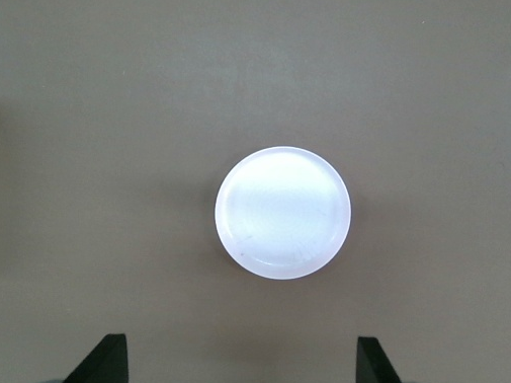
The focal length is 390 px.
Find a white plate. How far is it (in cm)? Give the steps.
Pixel: (283, 201)
Edges: (216, 213), (350, 213)
Apparent span = 350 - 216 = 134 px
Physical span: about 18.4 cm
Distance from the camera = focal length * physical span / apparent span = 390 * 18.4 / 134 = 53.6 cm
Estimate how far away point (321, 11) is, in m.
0.502
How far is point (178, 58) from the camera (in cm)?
51.0
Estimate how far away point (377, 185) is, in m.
0.546
